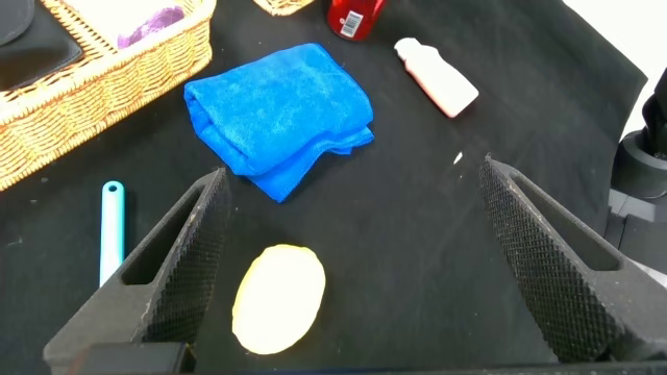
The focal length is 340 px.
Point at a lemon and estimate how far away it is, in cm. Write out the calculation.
Pixel: (277, 297)
Edge pixels: (262, 354), (294, 246)
Span in the image = √((294 − 262)² + (354 − 246)²) = 113 px
Physical span ≈ 7.7 cm
Distance from the camera = focal length × physical span / span in the image = 340 × 7.7 / 113 = 23.2 cm
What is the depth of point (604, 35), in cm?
63.2
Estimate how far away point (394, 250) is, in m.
0.319
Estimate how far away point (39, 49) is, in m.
0.266
